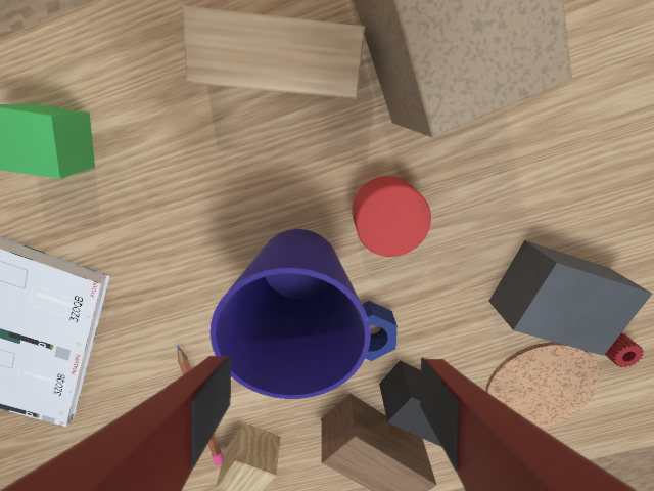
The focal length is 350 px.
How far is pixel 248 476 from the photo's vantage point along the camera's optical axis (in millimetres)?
303

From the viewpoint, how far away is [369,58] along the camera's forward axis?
8.44 inches

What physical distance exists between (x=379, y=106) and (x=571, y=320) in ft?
0.66

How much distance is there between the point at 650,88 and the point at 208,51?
27.2 centimetres

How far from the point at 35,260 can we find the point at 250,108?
190mm

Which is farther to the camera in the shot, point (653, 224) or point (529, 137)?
point (653, 224)

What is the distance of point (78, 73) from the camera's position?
0.21m

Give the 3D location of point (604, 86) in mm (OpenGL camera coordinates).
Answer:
(178, 102, -224)

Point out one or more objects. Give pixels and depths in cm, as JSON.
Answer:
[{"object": "cylinder", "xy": [390, 216], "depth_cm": 22.3}, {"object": "box", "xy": [463, 56], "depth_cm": 13.6}, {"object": "cube", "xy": [45, 140], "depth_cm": 19.5}, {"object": "block", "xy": [272, 52], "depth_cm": 17.9}, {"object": "cup", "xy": [292, 320], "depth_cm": 25.4}, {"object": "nut", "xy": [380, 338], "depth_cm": 28.6}]

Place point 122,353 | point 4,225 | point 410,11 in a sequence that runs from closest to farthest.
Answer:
point 410,11
point 4,225
point 122,353

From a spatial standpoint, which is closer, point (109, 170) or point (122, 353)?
point (109, 170)

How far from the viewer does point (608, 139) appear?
23.7cm

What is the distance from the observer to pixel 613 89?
0.738 ft

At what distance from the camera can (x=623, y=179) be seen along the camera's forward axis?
0.25 meters

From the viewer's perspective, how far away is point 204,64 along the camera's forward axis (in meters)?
0.18

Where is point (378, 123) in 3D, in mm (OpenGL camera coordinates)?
(34, 80, -229)

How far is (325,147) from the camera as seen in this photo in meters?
0.23

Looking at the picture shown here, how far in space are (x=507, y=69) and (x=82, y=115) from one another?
23.5cm
